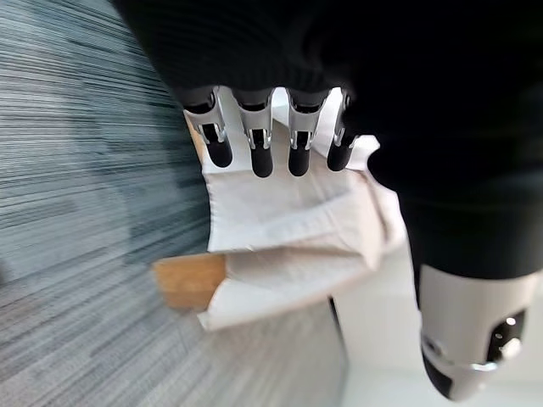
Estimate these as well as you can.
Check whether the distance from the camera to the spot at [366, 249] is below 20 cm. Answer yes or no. No
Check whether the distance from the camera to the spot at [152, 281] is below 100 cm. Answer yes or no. Yes
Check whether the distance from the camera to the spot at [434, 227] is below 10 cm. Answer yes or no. Yes
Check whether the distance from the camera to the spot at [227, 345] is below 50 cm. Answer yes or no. No
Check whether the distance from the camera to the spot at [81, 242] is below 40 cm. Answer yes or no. No
